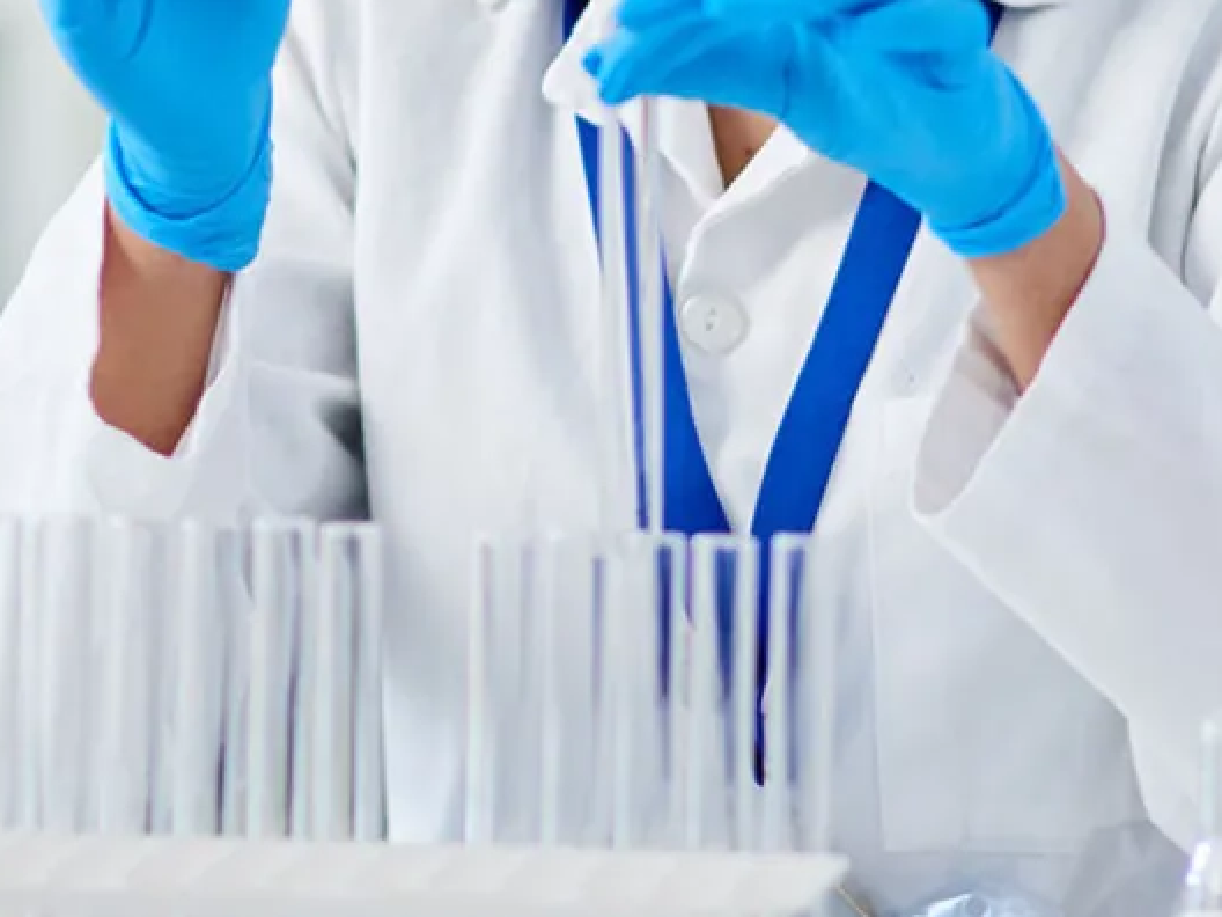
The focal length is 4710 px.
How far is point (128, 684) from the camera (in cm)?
118.4
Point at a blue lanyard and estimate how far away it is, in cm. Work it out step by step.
Pixel: (813, 387)
Edges: (757, 756), (987, 5)
Apparent span = √((987 − 757)² + (756 − 5)²) = 785 px
Real span ≈ 24.2 cm
Depth = focal length × real span / apparent span = 4710 × 24.2 / 785 = 145.2 cm
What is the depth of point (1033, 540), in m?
1.291
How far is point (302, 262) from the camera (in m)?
1.550
